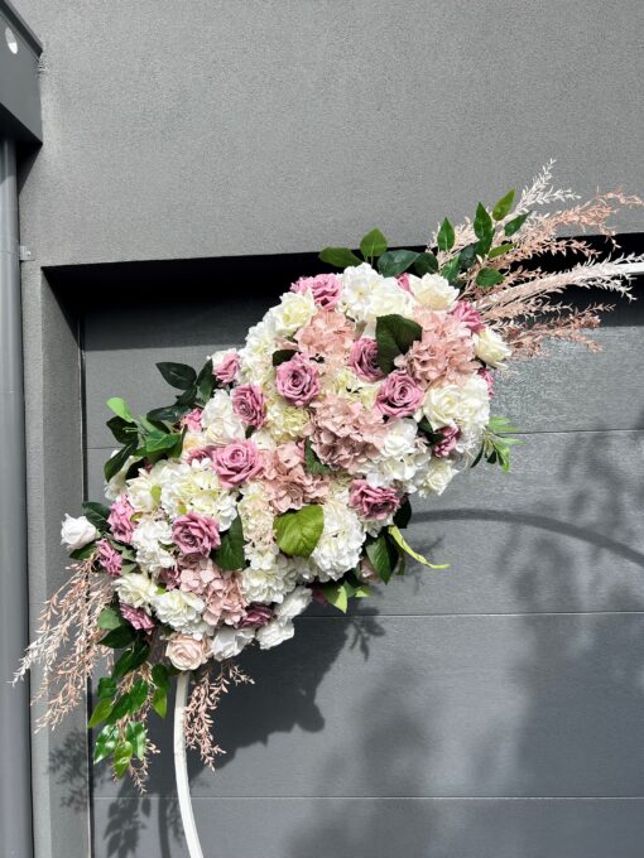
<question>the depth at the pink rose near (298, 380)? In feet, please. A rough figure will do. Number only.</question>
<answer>4</answer>
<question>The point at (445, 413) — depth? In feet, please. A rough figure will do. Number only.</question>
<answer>4</answer>
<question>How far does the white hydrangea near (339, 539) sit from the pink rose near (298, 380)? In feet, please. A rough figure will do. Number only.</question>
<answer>1</answer>
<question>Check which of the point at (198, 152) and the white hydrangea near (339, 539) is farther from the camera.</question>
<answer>point at (198, 152)</answer>
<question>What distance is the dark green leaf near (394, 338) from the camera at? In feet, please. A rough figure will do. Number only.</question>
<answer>4</answer>
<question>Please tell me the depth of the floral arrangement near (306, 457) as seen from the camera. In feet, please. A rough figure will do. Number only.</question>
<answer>4</answer>
